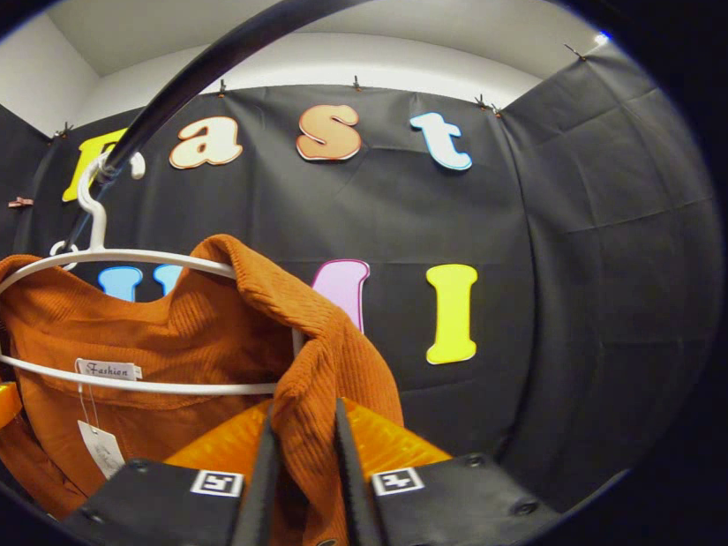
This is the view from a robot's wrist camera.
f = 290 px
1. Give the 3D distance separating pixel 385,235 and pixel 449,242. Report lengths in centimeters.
approximately 19.1 centimeters
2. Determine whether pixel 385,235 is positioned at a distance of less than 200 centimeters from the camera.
yes
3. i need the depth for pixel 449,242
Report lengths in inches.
approximately 30.0 inches
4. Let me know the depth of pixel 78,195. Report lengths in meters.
approximately 0.117 meters
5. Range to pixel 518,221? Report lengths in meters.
approximately 0.859 meters
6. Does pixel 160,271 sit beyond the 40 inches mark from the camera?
no
